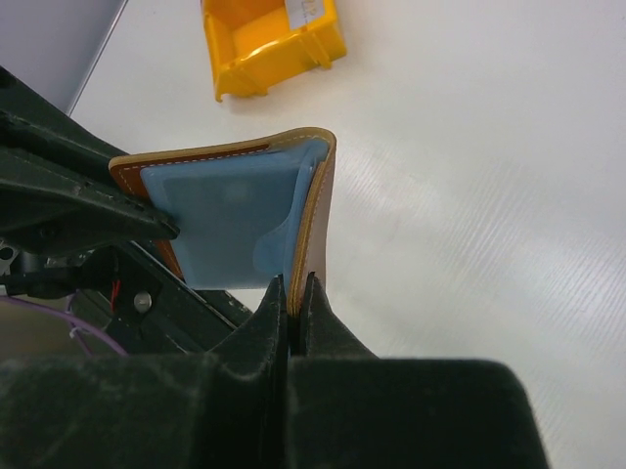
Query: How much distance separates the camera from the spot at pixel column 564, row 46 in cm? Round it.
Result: approximately 37 centimetres
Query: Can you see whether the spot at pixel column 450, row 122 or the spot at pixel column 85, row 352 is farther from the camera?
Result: the spot at pixel column 85, row 352
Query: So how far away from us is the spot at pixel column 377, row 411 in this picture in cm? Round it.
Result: approximately 3 centimetres
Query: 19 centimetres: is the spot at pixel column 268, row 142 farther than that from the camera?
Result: no
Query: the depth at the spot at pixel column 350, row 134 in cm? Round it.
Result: approximately 45 centimetres
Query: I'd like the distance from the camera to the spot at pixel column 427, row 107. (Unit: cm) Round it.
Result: approximately 42 centimetres
